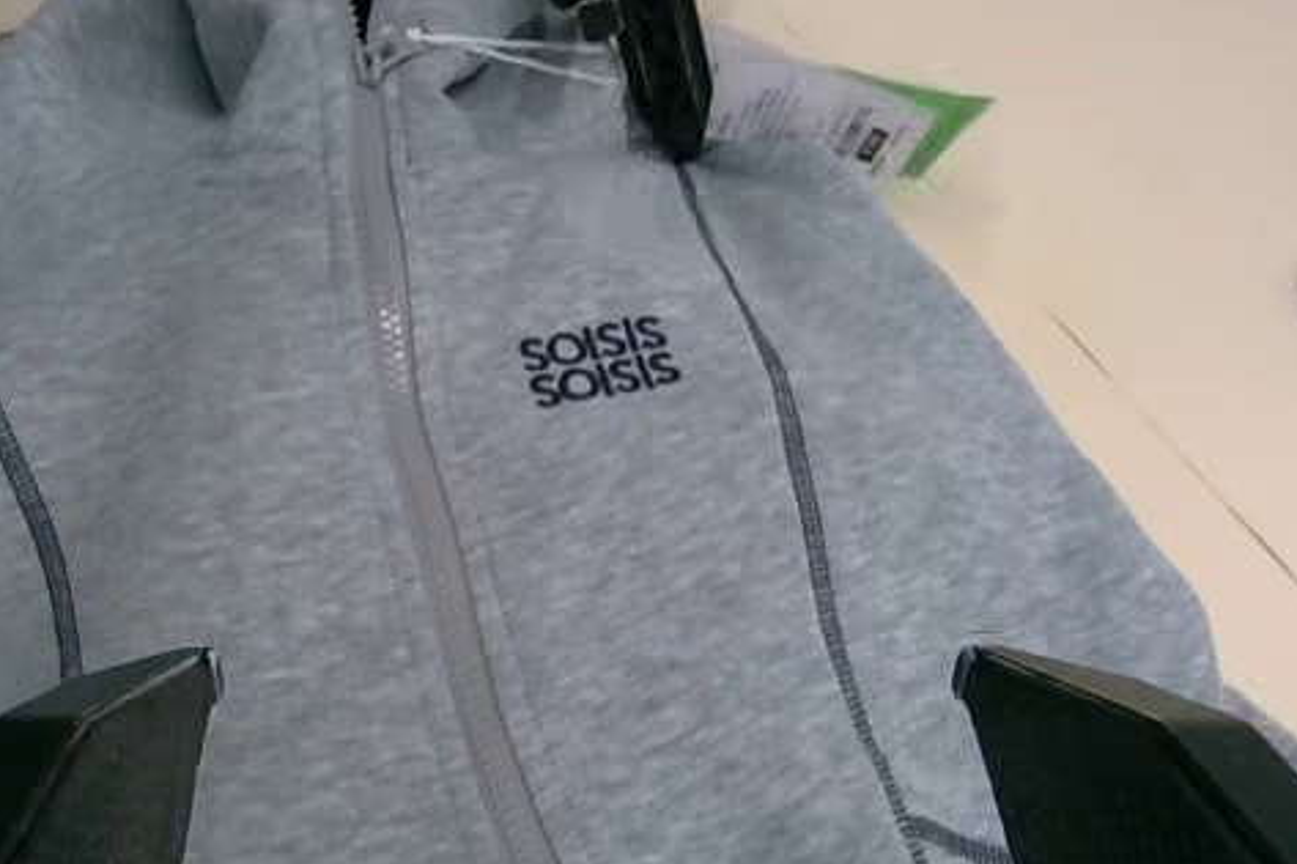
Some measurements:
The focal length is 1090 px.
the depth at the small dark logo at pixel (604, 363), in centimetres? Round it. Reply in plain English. The camera is separated from the small dark logo at pixel (604, 363) by 29 centimetres.
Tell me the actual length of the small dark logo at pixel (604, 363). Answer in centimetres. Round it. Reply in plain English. The physical length of the small dark logo at pixel (604, 363) comes to roughly 4 centimetres.
